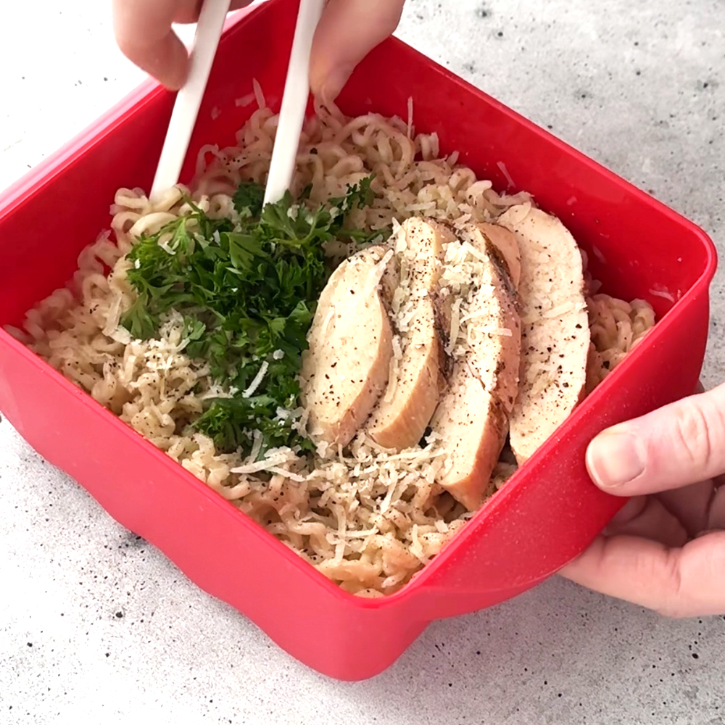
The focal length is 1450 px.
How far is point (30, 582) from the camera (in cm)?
37.1
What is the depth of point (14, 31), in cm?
47.4
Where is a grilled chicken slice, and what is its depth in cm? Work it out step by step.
Position in the image: (477, 364)
Edge pixels: (470, 510), (479, 229)
Size in pixels = sqrt((479 - 470)^2 + (510 - 229)^2) = 281 px
Real size: about 7.0 cm
Distance = focal length * real size / size in pixels = 1450 * 7.0 / 281 = 36.1 cm
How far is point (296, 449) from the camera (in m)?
0.36
